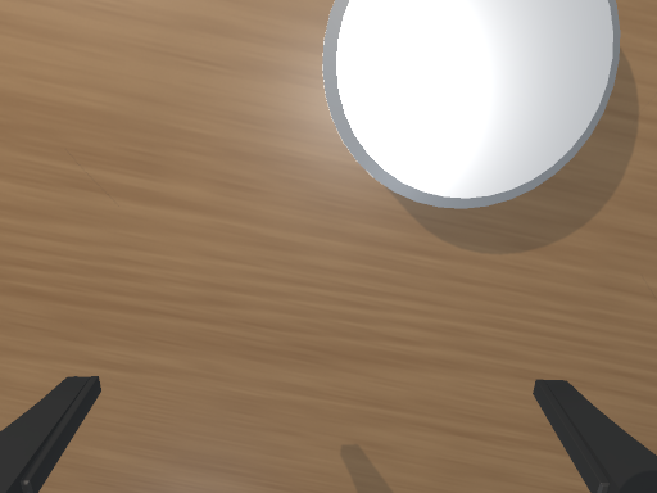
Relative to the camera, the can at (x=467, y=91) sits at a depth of 14.1 centimeters.
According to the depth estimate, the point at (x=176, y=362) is 20.6 centimeters from the camera.
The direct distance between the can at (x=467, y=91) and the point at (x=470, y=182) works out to 2.6 centimeters.
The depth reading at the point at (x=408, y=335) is 20.1 centimeters.
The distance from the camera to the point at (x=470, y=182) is 14.8 centimeters.
